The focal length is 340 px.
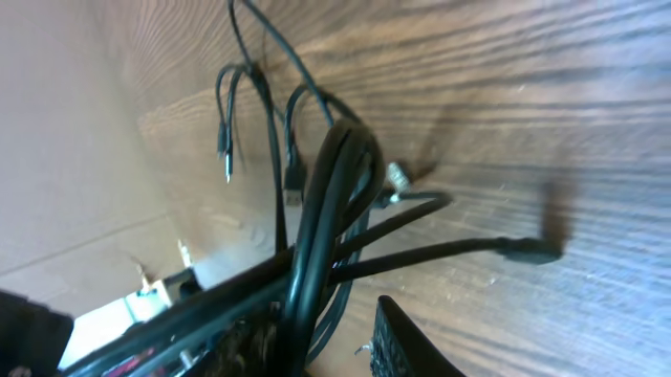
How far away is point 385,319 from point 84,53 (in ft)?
2.83

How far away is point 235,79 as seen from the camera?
0.981 ft

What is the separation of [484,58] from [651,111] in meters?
0.06

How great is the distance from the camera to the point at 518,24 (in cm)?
11.8

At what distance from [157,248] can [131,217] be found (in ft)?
0.31

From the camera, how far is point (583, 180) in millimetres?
120

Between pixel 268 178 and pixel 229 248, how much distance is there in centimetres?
24.7

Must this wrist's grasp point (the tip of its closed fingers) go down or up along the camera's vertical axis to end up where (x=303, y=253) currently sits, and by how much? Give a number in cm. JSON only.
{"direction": "up", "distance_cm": 2.0}

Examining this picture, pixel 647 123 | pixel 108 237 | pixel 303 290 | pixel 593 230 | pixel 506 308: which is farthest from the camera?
pixel 108 237

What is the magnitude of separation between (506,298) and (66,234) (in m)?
0.82

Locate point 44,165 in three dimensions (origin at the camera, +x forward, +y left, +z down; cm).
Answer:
(66.3, 56.7, -4.1)

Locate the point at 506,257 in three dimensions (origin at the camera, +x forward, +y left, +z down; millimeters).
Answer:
(155, -80, 32)

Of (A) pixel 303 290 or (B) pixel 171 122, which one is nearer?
(A) pixel 303 290

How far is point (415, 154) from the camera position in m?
0.17

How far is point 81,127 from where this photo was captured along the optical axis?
69.6 cm

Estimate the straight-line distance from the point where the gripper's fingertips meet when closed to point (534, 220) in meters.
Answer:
0.10

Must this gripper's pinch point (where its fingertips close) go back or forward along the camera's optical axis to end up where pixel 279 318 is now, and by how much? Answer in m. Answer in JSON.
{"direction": "back", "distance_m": 0.018}

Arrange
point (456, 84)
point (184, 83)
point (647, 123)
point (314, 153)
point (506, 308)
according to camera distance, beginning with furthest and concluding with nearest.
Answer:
point (184, 83) → point (314, 153) → point (506, 308) → point (456, 84) → point (647, 123)

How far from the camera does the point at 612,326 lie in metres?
0.13

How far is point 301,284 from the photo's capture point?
0.244ft

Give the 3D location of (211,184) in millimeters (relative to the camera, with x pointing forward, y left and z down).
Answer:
(472, 169, -3)

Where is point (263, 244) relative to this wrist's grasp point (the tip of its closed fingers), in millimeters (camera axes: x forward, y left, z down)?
(299, 79, 32)

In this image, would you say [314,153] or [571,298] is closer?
[571,298]

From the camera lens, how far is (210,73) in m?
0.34

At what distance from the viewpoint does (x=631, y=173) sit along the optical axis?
4.27 inches

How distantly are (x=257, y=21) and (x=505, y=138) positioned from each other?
0.19 meters

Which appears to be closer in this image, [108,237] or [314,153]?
[314,153]
